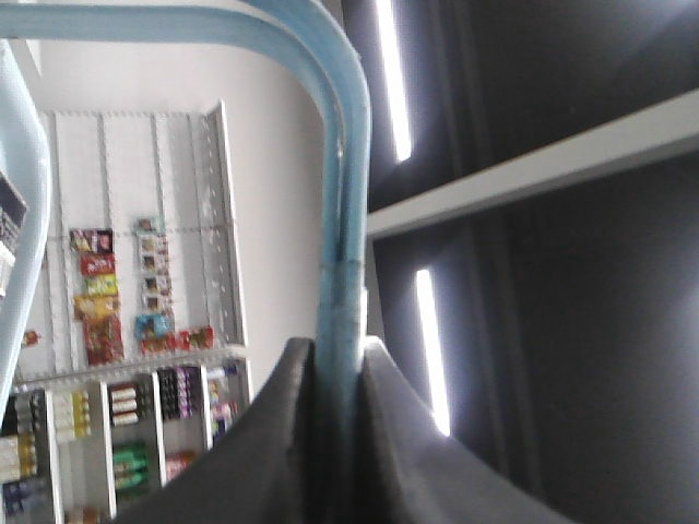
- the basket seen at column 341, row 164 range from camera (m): 0.123
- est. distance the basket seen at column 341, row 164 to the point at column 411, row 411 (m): 0.059
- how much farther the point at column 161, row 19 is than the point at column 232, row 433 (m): 0.061
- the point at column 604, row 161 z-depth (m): 2.081
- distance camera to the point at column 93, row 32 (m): 0.145
